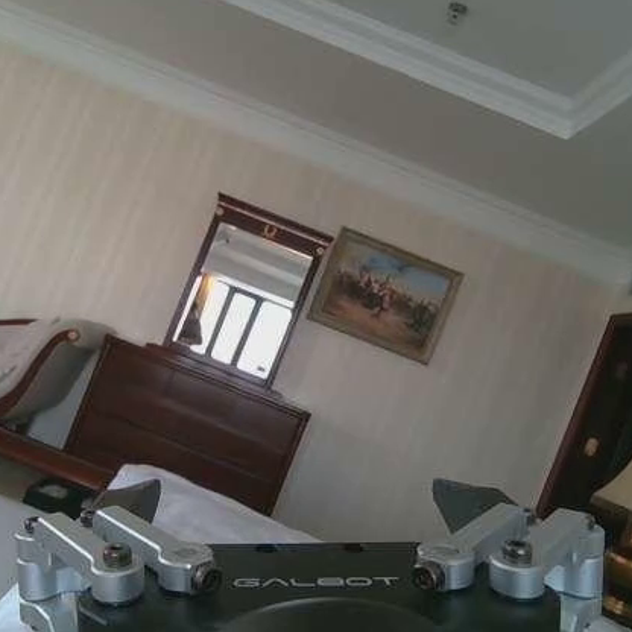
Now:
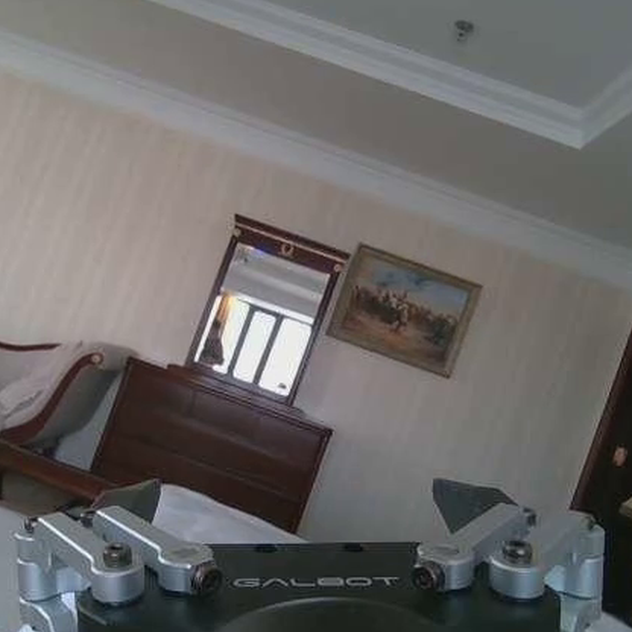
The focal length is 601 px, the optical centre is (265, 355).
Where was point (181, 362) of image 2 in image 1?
[159, 341]
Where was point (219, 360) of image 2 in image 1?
[197, 341]
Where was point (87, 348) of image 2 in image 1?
[63, 325]
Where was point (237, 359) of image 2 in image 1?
[216, 340]
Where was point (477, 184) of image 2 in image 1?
[463, 172]
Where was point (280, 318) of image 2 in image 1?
[259, 300]
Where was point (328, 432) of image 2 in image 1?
[306, 416]
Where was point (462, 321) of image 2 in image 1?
[443, 309]
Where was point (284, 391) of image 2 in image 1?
[263, 373]
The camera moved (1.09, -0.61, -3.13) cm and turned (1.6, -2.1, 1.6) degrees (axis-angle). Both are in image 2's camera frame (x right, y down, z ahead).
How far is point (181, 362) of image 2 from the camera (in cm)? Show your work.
In image 1: (159, 341)
Lens distortion: small
Without the rotation = (159, 341) rotated by (-1.6, 2.1, -1.6) degrees = (181, 360)
Shift in y = 360 - 362 = -2 px, too small to triangulate
Depth by eye ≈ 365.6 cm
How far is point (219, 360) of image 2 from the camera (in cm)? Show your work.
In image 1: (197, 341)
Lens distortion: small
Without the rotation = (197, 341) rotated by (-1.6, 2.1, -1.6) degrees = (219, 359)
Shift in y = 359 - 360 = -1 px, too small to triangulate
Depth by eye ≈ 364.6 cm
